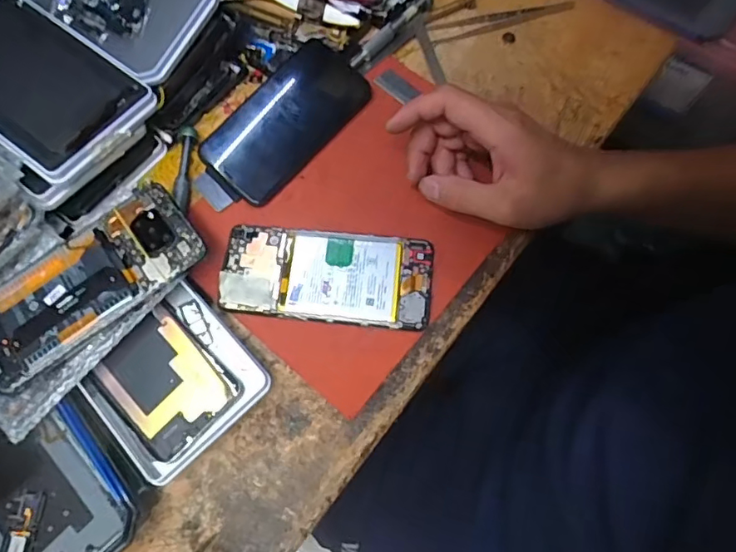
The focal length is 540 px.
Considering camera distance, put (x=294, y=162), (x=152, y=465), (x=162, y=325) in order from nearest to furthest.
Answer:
(x=152, y=465)
(x=162, y=325)
(x=294, y=162)

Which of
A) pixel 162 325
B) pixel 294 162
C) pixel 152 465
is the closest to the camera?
pixel 152 465

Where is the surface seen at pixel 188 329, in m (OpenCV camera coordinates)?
(-0.128, 0.038, 0.375)

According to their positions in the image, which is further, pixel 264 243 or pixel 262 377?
pixel 264 243

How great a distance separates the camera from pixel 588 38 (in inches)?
18.38

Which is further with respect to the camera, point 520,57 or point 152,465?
point 520,57

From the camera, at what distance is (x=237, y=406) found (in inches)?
13.92

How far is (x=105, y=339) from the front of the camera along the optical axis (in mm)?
349

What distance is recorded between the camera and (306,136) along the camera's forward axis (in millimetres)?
434

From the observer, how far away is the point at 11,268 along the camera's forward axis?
363 mm

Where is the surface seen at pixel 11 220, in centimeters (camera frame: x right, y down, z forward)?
(-24.3, -3.8, 34.9)

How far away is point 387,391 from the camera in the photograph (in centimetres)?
37.8

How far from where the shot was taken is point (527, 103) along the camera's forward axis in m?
0.453

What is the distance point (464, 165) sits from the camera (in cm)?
41.8

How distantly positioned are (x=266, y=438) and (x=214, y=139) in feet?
0.765

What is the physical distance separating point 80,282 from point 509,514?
384mm

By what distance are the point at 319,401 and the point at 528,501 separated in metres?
0.195

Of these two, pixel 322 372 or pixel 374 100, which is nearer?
pixel 322 372

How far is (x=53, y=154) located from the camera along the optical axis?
0.362 m

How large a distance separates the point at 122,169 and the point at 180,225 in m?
0.090

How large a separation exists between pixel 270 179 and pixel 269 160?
1.5cm

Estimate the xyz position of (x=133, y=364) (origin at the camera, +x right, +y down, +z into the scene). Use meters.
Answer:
(-0.164, 0.062, 0.363)

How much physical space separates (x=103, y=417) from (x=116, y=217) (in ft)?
0.454
